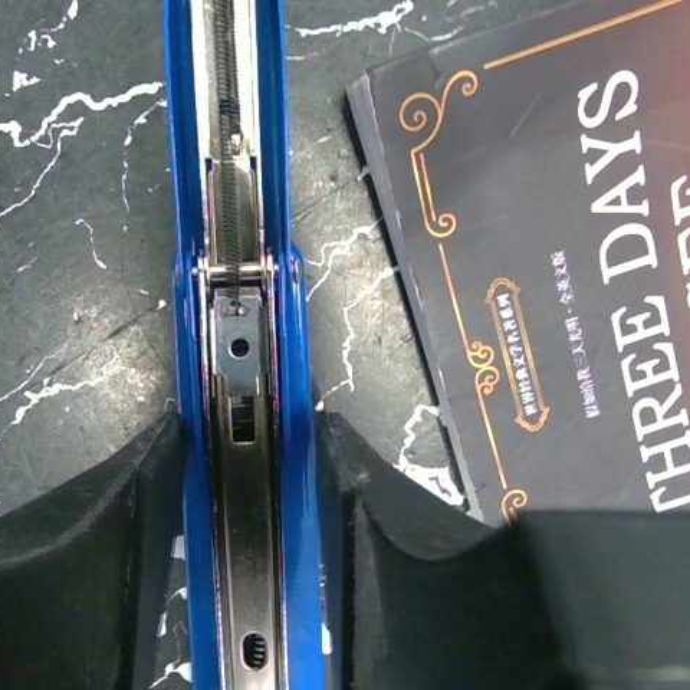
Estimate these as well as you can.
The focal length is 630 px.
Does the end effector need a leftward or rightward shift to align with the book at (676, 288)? Right for the book at (676, 288).
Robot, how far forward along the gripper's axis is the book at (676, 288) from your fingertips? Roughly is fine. 2 centimeters in the pointing direction.
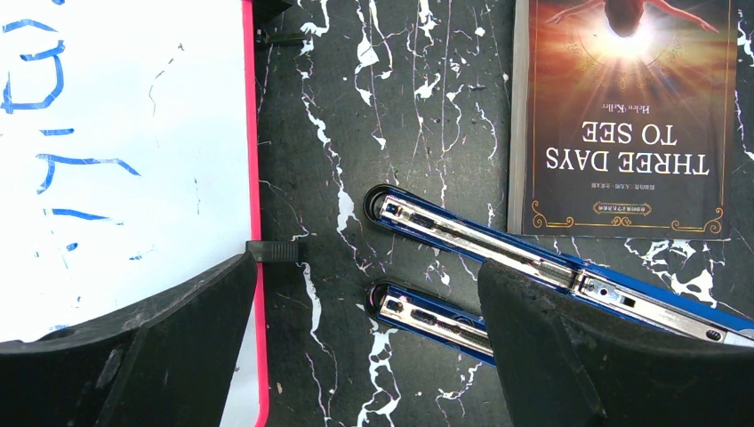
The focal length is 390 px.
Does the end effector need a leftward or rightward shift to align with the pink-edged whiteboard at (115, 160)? Left for the pink-edged whiteboard at (115, 160).
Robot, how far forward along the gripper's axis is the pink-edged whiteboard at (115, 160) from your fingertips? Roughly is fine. 6 centimeters in the pointing direction.
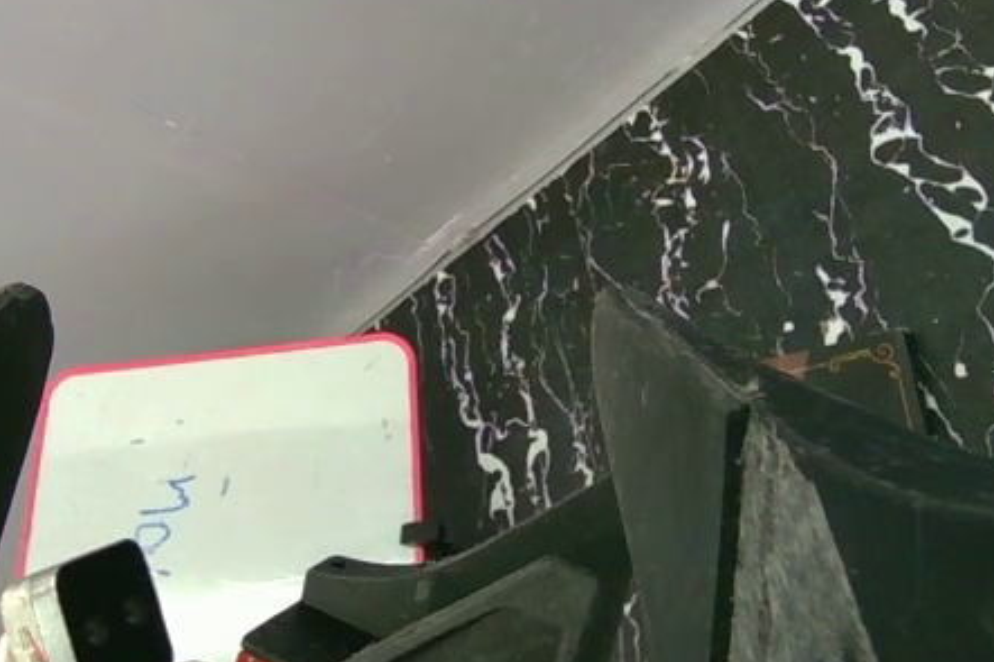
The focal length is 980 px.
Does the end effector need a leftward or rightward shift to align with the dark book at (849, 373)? Right for the dark book at (849, 373).
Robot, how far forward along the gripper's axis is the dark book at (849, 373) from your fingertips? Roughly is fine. 15 centimeters in the pointing direction.
